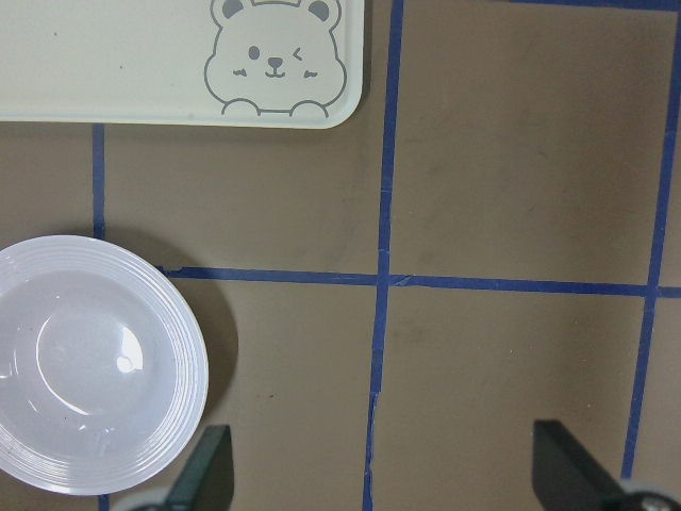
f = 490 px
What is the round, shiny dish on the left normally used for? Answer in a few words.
Holding or serving food.

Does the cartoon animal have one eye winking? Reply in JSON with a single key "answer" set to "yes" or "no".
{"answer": "yes"}

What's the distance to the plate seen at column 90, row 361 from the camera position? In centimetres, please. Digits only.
43.4

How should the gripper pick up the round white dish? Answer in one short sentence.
Grip it gently by the rim and keep it level as you lift.

